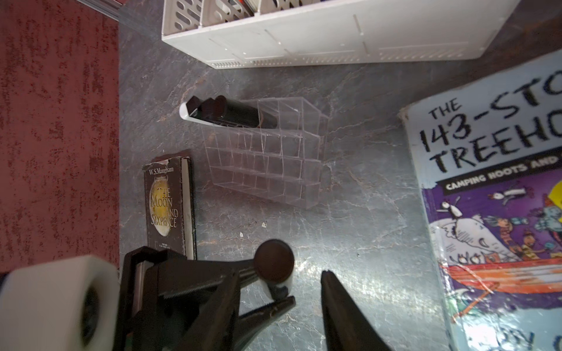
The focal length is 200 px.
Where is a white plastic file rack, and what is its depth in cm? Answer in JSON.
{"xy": [304, 39], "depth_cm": 18.2}
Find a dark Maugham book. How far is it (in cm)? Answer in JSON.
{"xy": [166, 206], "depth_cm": 38.3}
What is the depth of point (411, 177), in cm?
18.5
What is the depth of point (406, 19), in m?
0.13
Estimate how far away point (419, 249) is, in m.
0.18
